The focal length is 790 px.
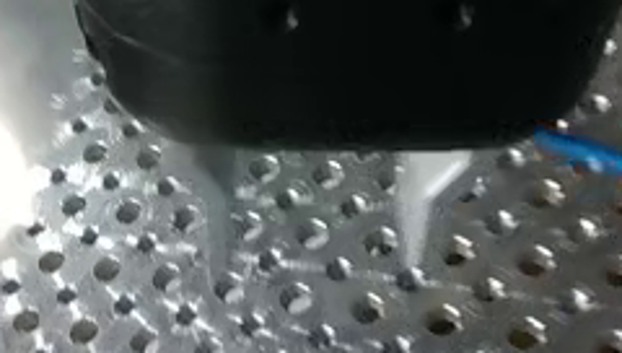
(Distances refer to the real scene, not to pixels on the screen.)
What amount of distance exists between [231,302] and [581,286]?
94 millimetres

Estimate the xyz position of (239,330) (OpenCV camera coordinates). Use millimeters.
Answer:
(-20, 43, 219)

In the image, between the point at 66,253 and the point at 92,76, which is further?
the point at 92,76

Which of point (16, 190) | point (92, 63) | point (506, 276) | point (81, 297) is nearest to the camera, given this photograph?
point (506, 276)

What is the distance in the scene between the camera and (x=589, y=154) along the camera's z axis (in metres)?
0.222

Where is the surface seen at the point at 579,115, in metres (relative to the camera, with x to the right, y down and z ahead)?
(0.076, -0.017, 0.230)

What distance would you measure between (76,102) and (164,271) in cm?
7.7

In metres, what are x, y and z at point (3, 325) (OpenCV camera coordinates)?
(-0.093, 0.045, 0.234)

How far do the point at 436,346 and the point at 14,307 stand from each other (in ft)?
0.417

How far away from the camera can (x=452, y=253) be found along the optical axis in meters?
0.218

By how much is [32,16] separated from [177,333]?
14.7cm

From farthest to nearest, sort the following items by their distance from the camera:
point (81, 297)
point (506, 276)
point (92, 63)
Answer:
1. point (92, 63)
2. point (81, 297)
3. point (506, 276)

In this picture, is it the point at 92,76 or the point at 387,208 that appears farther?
the point at 92,76

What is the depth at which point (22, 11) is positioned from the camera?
0.985ft

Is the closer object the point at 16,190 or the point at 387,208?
the point at 387,208

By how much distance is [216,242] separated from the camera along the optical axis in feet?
0.768

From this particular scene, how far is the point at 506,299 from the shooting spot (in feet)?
0.686

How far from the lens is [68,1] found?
11.70 inches

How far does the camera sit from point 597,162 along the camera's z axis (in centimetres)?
22.1

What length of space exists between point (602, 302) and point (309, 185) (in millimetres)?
85

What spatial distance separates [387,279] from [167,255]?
67 millimetres

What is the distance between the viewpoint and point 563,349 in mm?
200

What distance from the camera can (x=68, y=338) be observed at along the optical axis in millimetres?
227
